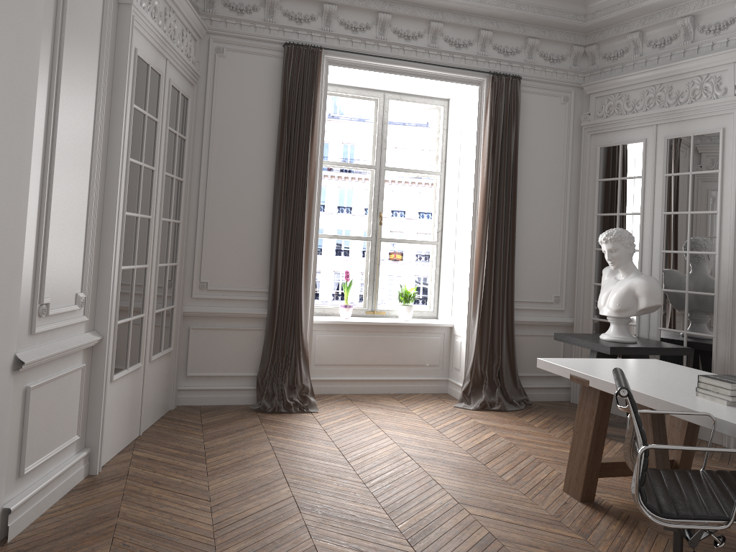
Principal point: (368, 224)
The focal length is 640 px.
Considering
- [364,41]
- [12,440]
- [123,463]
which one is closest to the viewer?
[12,440]

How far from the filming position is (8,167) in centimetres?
250

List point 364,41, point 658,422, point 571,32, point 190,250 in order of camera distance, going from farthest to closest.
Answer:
1. point 571,32
2. point 364,41
3. point 190,250
4. point 658,422

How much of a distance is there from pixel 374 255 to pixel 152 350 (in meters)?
2.59

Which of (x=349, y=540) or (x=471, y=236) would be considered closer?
(x=349, y=540)

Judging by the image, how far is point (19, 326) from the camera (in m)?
2.83

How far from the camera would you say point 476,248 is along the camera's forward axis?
5.95 meters

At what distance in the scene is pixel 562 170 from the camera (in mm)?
6348

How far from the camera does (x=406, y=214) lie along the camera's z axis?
9.52 metres

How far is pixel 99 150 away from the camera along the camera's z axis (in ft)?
11.7

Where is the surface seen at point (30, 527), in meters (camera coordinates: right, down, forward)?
(-1.56, 1.40, 2.93)

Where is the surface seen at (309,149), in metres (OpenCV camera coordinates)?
(-0.51, -0.66, 5.54)

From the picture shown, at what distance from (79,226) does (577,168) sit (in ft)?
15.6

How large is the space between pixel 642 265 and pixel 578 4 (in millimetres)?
2537

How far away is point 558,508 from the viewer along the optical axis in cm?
351

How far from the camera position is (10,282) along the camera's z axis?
8.68 ft

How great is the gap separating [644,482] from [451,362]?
4088 mm

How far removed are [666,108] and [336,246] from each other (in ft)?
16.5

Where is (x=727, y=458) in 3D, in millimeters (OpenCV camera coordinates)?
(2622, 1709, 4631)

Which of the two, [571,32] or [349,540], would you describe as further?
[571,32]

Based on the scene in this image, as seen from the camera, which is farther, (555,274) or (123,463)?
(555,274)

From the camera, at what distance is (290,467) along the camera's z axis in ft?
12.9

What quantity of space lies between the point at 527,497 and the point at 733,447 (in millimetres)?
2259
